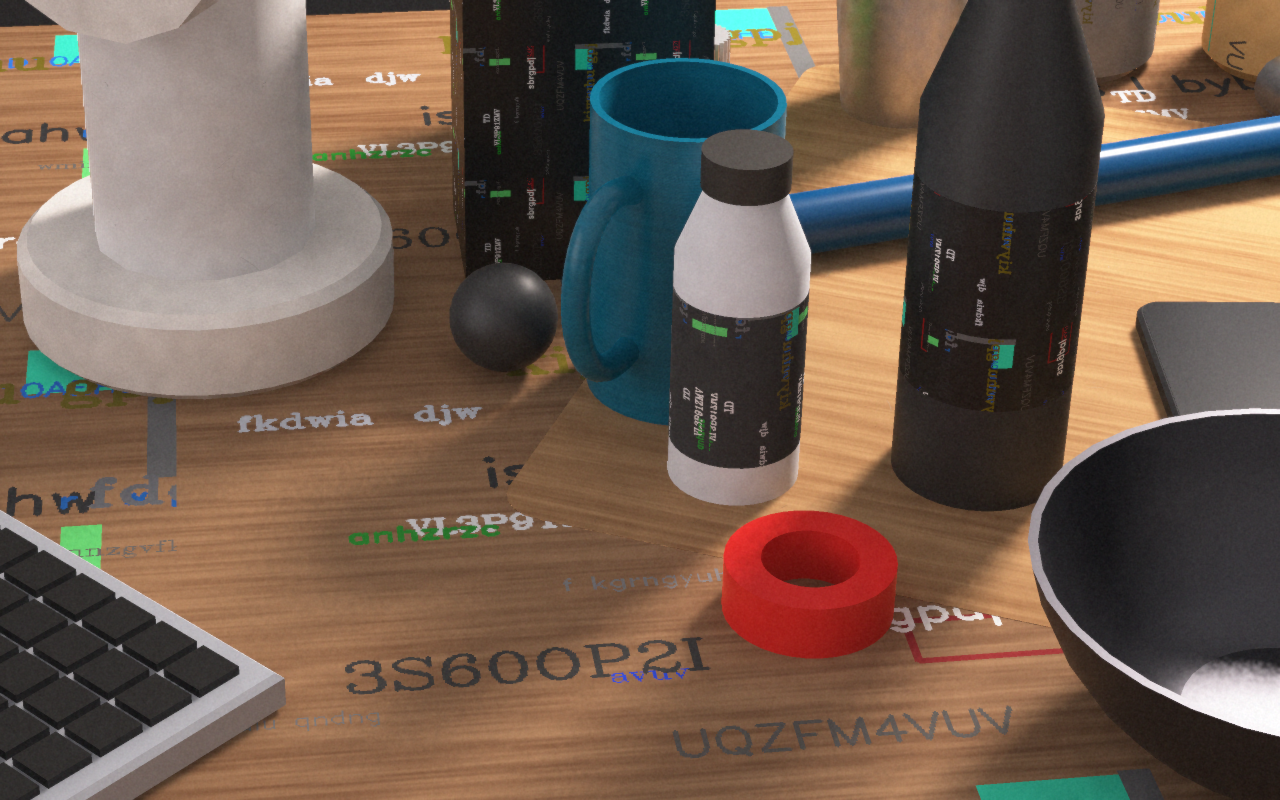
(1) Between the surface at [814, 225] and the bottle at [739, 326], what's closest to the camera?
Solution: The closer one is the bottle at [739, 326].
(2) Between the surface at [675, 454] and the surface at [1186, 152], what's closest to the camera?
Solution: The closer one is the surface at [675, 454].
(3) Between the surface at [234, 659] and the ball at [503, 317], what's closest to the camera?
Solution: The closer one is the surface at [234, 659].
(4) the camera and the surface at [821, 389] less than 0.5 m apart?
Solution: no
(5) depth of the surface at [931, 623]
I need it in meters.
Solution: That's 0.89 m.
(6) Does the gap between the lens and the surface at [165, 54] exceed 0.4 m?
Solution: yes
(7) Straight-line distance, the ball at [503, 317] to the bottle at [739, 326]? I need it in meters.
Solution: That's roughly 0.12 m.
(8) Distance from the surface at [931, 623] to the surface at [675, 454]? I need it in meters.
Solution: They're about 0.11 m apart.
